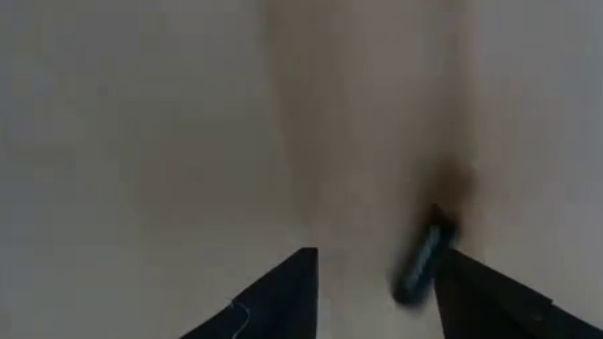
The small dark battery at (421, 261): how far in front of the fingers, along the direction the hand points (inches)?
0.6 in.
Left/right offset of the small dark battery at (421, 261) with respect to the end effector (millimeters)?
Right: 15 mm.
